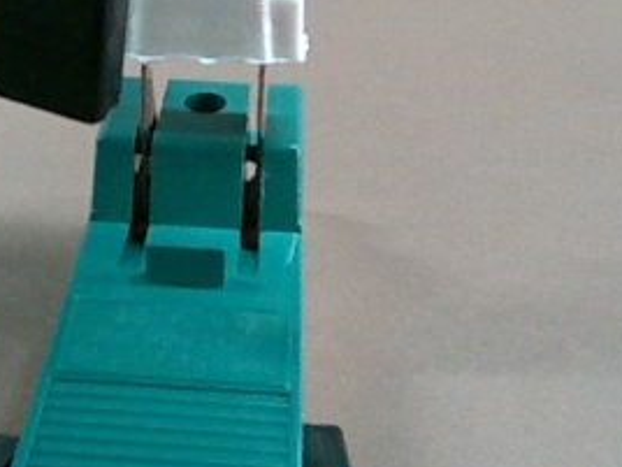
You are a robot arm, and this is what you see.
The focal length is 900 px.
Say the depth of the load switch at (x=175, y=354). I need it in mm.

147 mm.

So how far is point (x=335, y=170) from the load switch at (x=175, y=354)? I need it in mm.

115 mm.

Distance between point (x=177, y=166) and point (x=242, y=214) please
I need it in mm.

17 mm.

How far away from the viewer does point (x=384, y=40) sit? I need it in mm.

323 mm.

What distance is point (x=335, y=170) from the camera at? I need it in mm.

252 mm.

For my depth test, please say which of point (x=242, y=214) and point (x=54, y=372) is the farther object.

Point (x=242, y=214).

Between point (x=96, y=94) and point (x=177, y=166), which is at greater depth?

Point (x=177, y=166).

what depth is point (x=203, y=161) at
I need it in mm.

169 mm.

